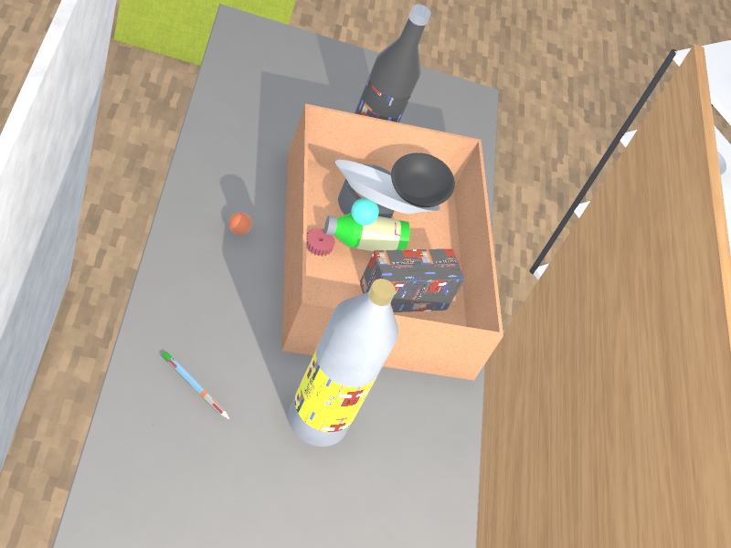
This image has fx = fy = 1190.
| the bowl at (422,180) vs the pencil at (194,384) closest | The pencil. |
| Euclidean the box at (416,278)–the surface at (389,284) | 0.3m. |
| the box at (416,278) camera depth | 1.8m. |
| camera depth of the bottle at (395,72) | 1.9m. |
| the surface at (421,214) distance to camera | 2.0m. |
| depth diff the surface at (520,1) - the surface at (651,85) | 1.3m. |
